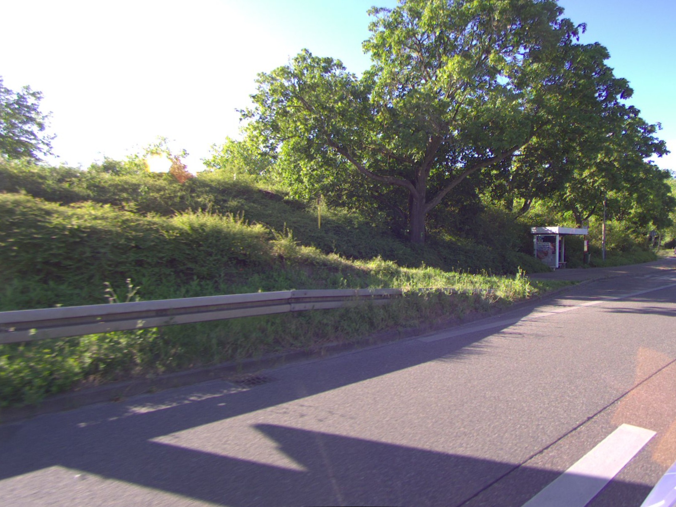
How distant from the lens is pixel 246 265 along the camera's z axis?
8.35 meters

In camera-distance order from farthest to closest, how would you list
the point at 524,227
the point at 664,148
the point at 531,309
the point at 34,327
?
the point at 664,148 → the point at 524,227 → the point at 531,309 → the point at 34,327

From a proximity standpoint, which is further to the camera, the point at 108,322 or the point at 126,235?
the point at 126,235

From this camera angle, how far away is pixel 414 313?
310 inches

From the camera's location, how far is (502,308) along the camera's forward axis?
9.98m

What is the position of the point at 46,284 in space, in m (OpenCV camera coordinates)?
(-4.18, 0.43, 6.23)

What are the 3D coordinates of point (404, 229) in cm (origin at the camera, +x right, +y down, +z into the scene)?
(269, -95, 1684)

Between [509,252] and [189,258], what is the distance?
17.2 m

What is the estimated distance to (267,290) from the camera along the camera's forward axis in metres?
7.43

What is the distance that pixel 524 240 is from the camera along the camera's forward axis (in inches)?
937

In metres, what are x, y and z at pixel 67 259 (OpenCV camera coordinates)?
(-4.09, 0.08, 6.54)

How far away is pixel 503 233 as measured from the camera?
20949 mm

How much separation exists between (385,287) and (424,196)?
11.5 meters

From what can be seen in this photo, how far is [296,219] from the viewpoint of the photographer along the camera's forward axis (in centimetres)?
1386

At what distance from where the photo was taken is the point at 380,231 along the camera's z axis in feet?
55.0

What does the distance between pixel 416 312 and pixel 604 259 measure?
27.1m

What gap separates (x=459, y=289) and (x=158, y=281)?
6.16m

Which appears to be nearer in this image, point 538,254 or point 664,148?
point 538,254

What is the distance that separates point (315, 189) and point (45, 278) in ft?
34.1

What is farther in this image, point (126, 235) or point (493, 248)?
point (493, 248)

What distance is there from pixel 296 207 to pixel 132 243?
9.57 m

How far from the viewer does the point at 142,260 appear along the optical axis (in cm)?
708

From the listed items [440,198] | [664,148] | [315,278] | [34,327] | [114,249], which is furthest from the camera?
[664,148]
